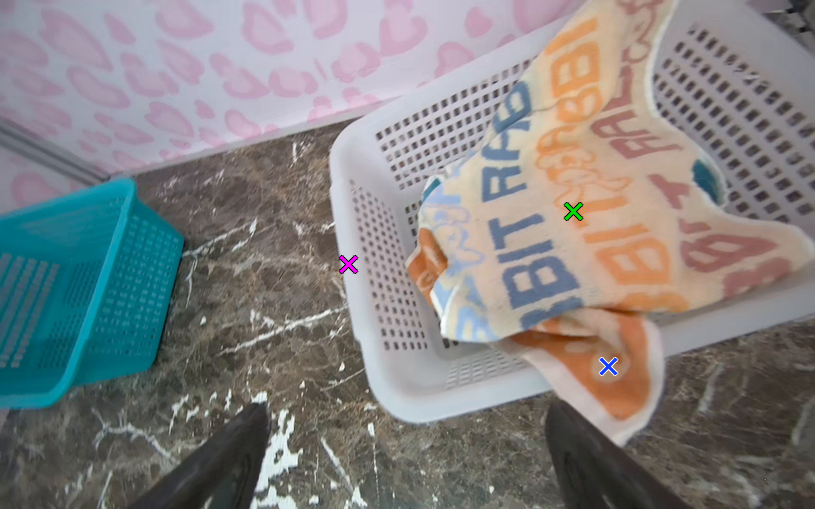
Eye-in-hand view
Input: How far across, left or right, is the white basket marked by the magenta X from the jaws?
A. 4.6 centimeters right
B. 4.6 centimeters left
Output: B.
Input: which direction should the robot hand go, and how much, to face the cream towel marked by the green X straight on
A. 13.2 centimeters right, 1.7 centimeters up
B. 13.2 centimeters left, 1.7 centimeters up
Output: A.
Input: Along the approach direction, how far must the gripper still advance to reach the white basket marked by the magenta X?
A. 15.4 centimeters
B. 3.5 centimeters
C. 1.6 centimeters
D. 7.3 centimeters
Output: A.
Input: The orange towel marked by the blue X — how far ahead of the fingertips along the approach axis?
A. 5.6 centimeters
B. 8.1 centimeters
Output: A.
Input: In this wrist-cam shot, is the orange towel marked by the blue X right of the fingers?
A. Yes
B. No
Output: A.
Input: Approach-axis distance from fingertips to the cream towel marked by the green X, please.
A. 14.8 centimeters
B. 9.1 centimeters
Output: A.
